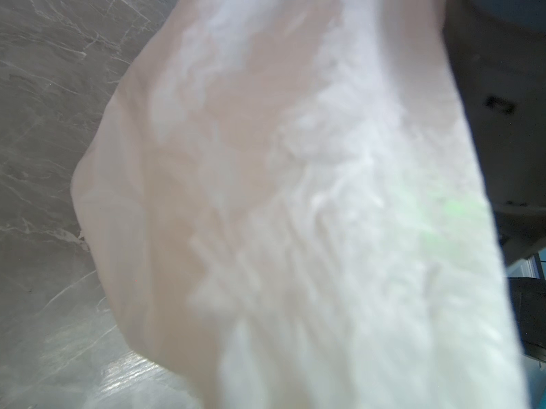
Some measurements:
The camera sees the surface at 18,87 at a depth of 0.193 m.
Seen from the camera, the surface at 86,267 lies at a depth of 0.203 m.
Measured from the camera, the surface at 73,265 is 0.200 m away.
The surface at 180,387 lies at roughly 0.225 m from the camera.
